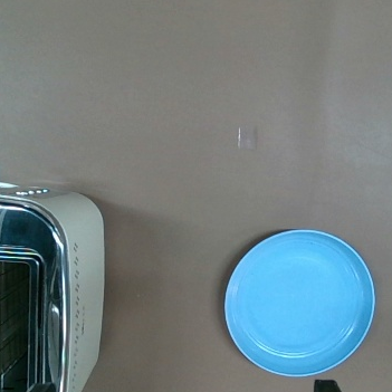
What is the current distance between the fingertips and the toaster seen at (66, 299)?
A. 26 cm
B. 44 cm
A.
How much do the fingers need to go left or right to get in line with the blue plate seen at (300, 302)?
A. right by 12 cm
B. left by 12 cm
A.
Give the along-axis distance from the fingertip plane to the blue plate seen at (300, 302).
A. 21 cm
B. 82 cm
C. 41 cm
C.
